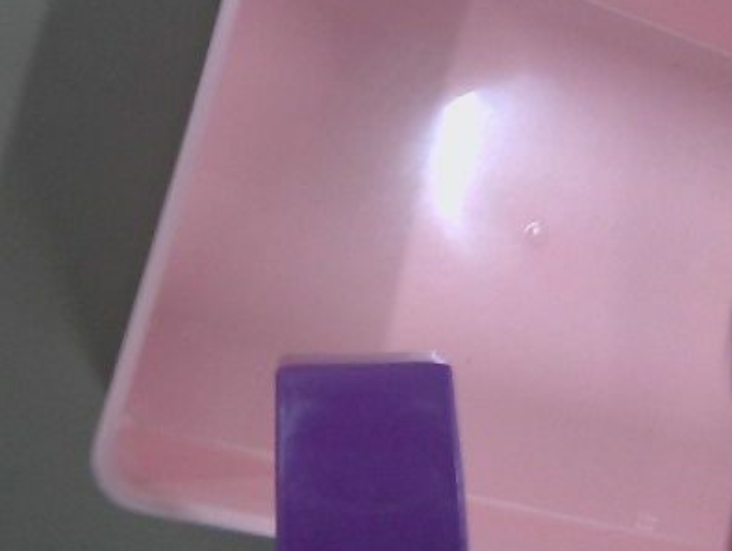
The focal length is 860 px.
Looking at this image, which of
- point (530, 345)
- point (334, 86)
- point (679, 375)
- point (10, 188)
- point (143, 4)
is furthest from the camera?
point (679, 375)

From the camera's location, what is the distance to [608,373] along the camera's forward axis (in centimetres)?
38.0

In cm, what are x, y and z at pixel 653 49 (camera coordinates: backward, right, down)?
(-40.0, 13.0, -10.3)

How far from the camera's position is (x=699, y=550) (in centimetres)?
38.0

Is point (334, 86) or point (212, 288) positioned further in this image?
point (334, 86)

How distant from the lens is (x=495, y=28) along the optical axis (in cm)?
37.3

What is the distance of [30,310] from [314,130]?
0.128 meters

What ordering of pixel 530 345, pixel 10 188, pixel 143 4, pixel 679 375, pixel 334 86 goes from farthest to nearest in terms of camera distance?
pixel 679 375 > pixel 530 345 > pixel 334 86 > pixel 143 4 > pixel 10 188

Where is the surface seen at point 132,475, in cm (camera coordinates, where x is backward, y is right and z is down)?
(-23.0, -6.3, 5.4)

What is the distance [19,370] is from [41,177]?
70mm

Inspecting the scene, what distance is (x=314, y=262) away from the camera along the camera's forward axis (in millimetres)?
338

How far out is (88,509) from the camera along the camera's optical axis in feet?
0.995

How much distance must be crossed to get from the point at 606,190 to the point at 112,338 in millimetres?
221

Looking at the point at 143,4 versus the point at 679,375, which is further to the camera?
the point at 679,375

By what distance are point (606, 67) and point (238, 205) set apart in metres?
0.181

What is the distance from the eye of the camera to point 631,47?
396mm

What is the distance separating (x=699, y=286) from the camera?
1.310 feet

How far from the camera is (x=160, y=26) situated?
324mm

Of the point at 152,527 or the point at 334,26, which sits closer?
the point at 152,527

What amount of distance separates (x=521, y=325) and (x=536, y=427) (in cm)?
4.3

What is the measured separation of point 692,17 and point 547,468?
0.683 feet

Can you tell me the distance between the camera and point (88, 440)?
1.000 feet

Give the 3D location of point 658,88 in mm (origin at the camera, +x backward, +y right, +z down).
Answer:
(-400, 133, -85)
